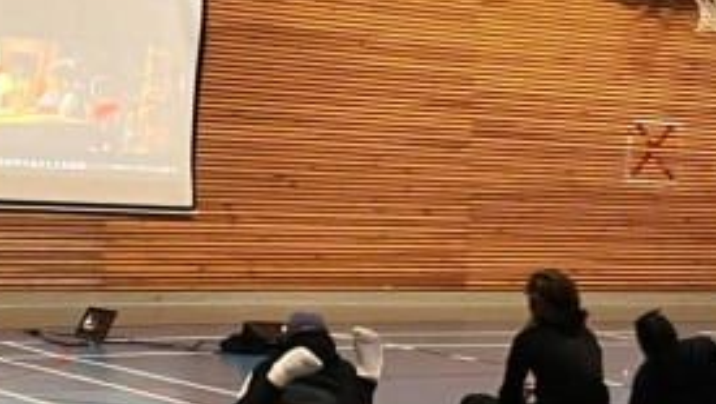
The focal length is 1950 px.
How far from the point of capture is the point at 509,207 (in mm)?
21533

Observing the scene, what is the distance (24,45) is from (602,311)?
753 cm

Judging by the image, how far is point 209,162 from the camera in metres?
19.5

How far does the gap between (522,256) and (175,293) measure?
4329 mm

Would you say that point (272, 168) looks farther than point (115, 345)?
Yes

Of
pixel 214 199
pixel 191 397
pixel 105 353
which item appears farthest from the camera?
pixel 214 199

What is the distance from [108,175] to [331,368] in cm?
935

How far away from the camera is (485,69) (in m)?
21.2

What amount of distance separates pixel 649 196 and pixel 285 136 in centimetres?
499

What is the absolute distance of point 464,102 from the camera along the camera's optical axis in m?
21.1

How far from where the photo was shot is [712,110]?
75.4ft

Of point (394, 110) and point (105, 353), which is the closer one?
point (105, 353)

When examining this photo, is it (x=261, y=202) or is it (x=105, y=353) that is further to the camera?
(x=261, y=202)

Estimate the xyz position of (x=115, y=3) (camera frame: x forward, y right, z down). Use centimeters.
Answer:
(1874, -230, -188)

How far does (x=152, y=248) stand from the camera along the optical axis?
19.2 m

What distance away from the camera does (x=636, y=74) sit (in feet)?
73.3

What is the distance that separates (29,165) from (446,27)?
496cm

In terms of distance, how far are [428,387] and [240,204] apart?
18.4 ft

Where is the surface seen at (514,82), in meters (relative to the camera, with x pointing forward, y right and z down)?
(21.45, 1.72, -1.32)

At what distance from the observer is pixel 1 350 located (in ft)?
52.6

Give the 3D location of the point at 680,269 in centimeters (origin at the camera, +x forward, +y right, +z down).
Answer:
(2292, 381, 80)

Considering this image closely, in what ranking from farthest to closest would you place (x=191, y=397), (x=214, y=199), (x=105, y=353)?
(x=214, y=199)
(x=105, y=353)
(x=191, y=397)

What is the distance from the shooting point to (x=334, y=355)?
9.80 metres
